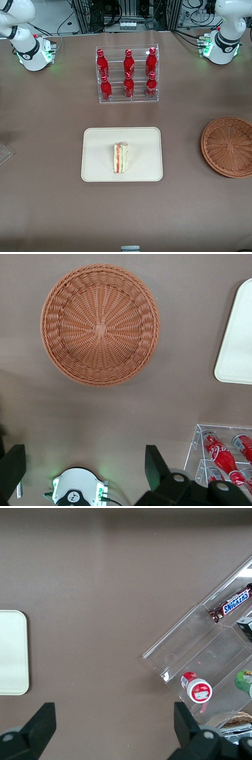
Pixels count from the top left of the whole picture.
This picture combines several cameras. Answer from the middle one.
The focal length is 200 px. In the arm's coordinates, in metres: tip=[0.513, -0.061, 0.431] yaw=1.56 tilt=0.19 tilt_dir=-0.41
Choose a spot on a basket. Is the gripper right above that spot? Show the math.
Basket: at (99, 325)
Going straight down, the gripper lands at: (107, 350)
Gap right in the image ≈ -0.023 m
Gap up in the image ≈ 0.068 m
Image right, in the arm's axes = (cos(yaw), sin(yaw)) = (cos(1.56), sin(1.56)) = (0.011, 1.000)
Image up, in the arm's axes = (-sin(yaw), cos(yaw)) = (-1.000, 0.011)
Move = gap right × image right + gap up × image up = -0.023 × (0.011, 1.000) + 0.068 × (-1.000, 0.011) = (-0.068, -0.022) m
New position = tip + move = (0.513, -0.061) + (-0.068, -0.022) = (0.445, -0.083) m
Distance to move = √((-0.068)² + (-0.022)²) = 0.071 m
Lined up (within 0.02 m)? 0.071 ≥ 0.02, so no
